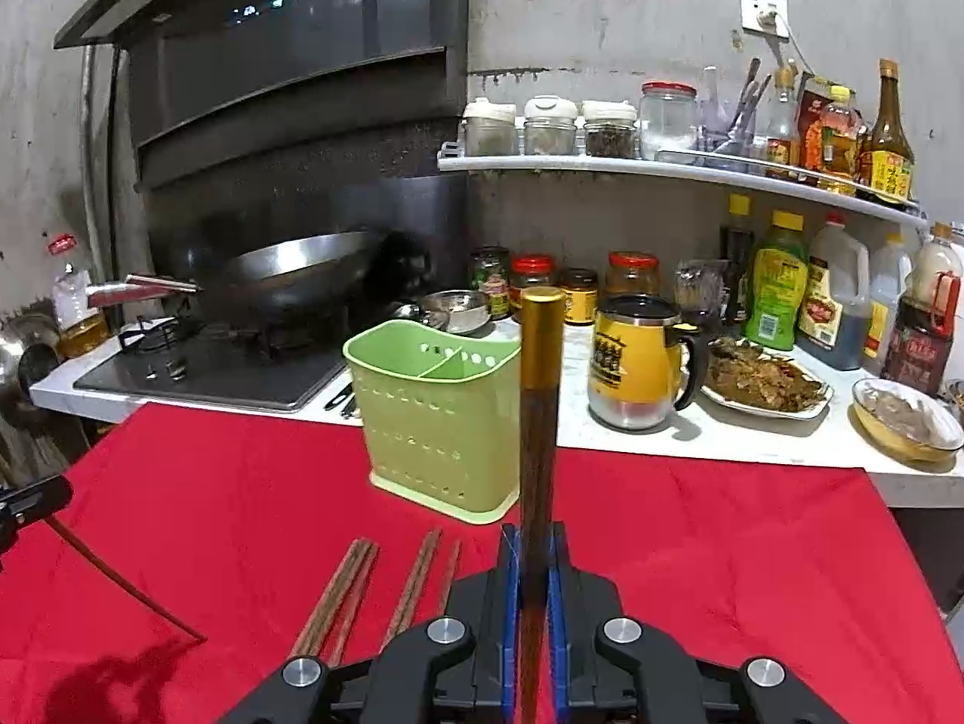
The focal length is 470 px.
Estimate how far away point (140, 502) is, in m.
0.368
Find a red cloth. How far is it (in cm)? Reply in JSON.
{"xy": [229, 516], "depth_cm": 36.7}
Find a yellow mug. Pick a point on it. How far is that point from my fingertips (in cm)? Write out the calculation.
Where the fingertips would meet: at (534, 552), depth: about 12.9 cm
Yellow mug: at (635, 342), depth: about 44.5 cm
Forward = object depth - fingertip depth = 44.5 - 12.9 = 31.6 cm
Right of the fingertips: about 10.3 cm
Down from the fingertips: about -11.6 cm
Total distance = sqrt(forward^2 + right^2 + down^2) = sqrt(31.6^2 + 10.3^2 + (-11.6)^2) = 35.2 cm
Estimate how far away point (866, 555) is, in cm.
31.9
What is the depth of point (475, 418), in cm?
33.0
